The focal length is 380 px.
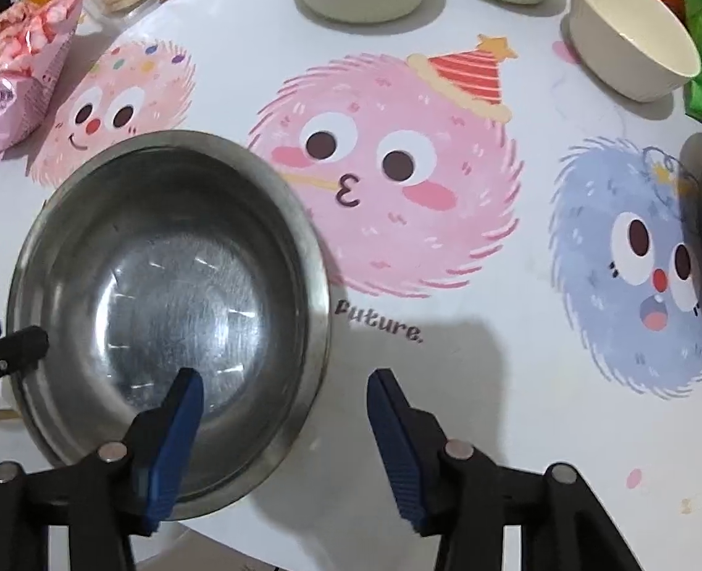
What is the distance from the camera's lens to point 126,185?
0.172m

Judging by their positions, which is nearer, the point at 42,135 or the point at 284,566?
the point at 284,566

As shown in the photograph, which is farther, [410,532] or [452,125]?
[452,125]

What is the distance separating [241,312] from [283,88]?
143 millimetres

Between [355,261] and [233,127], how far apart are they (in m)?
0.114

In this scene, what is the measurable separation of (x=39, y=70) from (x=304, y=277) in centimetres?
28.8

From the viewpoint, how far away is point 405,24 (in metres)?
0.219

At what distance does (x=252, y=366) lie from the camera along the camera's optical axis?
184mm

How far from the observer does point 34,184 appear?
0.221 m

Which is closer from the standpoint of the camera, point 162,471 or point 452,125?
point 162,471

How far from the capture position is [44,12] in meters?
0.170

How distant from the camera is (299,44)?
22.2 cm

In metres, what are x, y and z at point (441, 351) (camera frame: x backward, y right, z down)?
(-0.182, 0.045, 0.032)

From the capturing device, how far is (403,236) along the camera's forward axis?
0.193m

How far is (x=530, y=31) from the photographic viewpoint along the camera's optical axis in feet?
0.701

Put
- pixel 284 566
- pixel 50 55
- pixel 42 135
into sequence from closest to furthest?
pixel 284 566, pixel 50 55, pixel 42 135

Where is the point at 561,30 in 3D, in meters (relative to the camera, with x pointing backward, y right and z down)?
(-0.213, 0.176, -0.192)

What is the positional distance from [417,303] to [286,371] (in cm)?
7.2

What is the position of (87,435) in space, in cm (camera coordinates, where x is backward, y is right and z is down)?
(-15.3, -13.6, 8.2)

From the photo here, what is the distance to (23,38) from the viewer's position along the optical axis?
168 mm

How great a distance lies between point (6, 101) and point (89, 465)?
1.009 ft

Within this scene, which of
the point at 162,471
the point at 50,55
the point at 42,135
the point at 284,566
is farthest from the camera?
the point at 42,135

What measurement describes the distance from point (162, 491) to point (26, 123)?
0.319m
